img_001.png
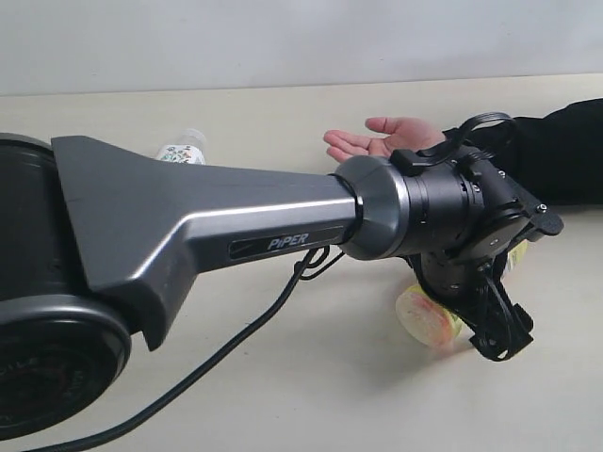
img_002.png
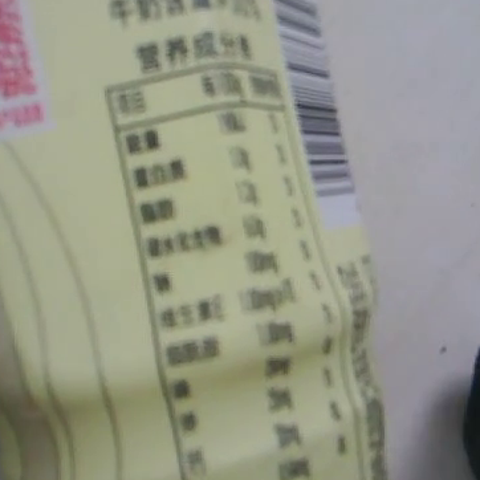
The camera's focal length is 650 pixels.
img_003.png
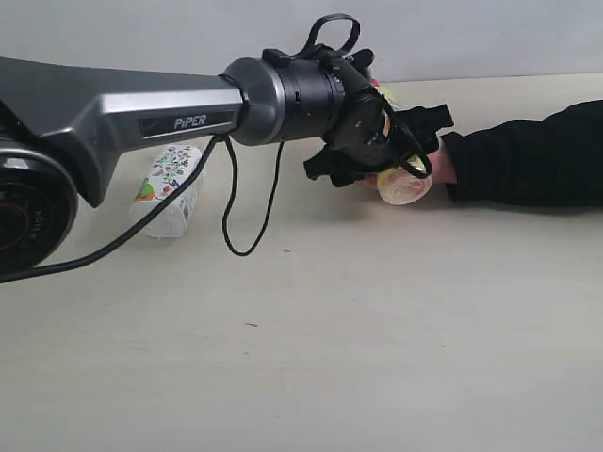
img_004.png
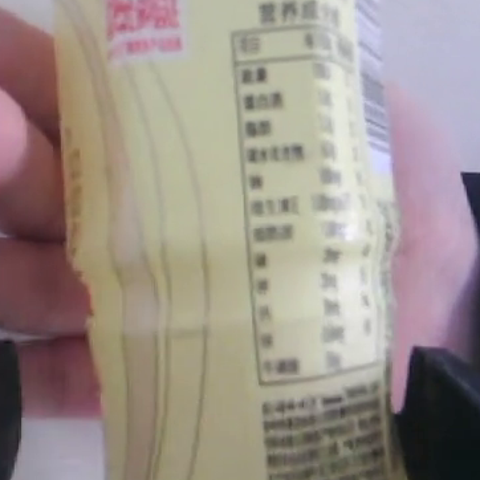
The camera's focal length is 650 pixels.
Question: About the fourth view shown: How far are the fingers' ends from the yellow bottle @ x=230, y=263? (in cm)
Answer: Estimated at 3.9cm.

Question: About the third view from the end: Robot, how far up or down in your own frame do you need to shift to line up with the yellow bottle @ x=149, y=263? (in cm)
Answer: Around 4.2cm up, I think.

